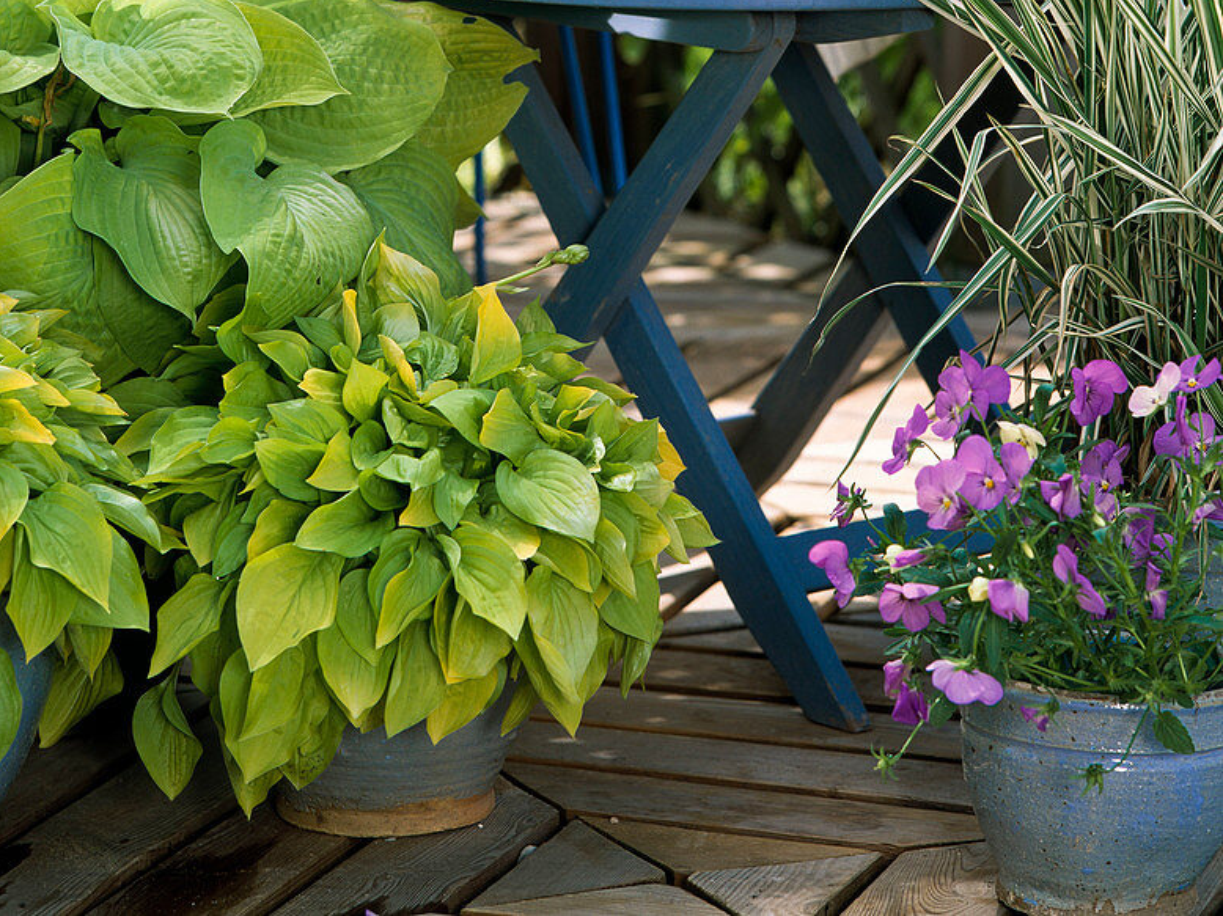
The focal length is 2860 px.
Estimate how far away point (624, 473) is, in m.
1.60
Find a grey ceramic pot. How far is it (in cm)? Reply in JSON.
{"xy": [404, 781], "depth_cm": 162.6}
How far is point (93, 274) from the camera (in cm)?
164.6
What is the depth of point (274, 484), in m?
1.57
